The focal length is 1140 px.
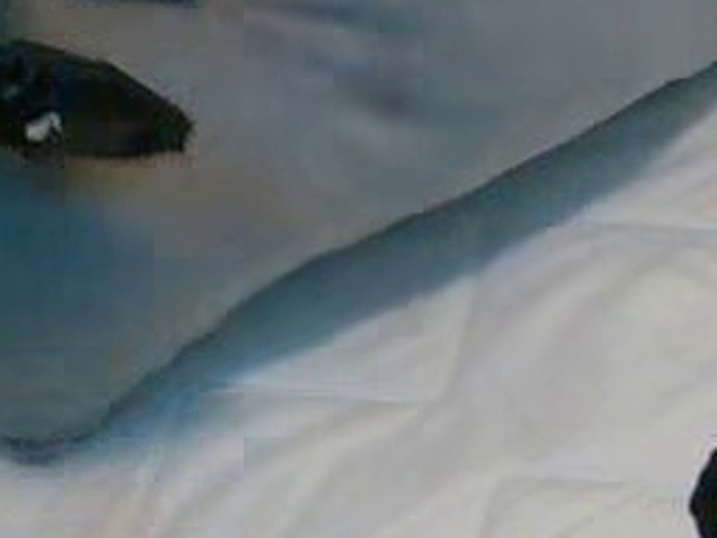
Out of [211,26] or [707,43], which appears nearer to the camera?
[211,26]

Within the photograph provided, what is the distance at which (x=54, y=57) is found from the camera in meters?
0.279

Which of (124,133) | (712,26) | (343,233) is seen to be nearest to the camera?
(124,133)

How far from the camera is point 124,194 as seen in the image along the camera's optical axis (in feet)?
1.051

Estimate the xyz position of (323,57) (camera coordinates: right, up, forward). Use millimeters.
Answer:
(-11, 60, 328)

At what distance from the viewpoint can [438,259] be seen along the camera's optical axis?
41.5cm

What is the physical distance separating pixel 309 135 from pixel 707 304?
14.7cm

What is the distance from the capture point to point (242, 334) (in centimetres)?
39.3

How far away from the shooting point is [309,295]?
40.5cm

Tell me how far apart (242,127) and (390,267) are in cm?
10.7

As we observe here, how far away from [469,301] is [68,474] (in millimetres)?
149

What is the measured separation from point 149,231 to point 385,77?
0.271 feet

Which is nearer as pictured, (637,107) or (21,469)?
(21,469)

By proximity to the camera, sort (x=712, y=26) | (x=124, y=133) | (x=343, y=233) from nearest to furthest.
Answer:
1. (x=124, y=133)
2. (x=343, y=233)
3. (x=712, y=26)

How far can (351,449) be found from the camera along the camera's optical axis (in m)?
0.348

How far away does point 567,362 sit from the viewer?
36.7 cm

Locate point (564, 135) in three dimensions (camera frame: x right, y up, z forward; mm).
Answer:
(67, 43, 388)

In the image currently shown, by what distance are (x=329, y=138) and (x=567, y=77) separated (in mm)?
89

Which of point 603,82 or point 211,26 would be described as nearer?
point 211,26

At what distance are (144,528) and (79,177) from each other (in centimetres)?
10.9

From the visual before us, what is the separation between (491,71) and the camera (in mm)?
358

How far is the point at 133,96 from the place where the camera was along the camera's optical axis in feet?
0.942

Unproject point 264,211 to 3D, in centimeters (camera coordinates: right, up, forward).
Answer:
(-2.9, 1.6, 33.4)
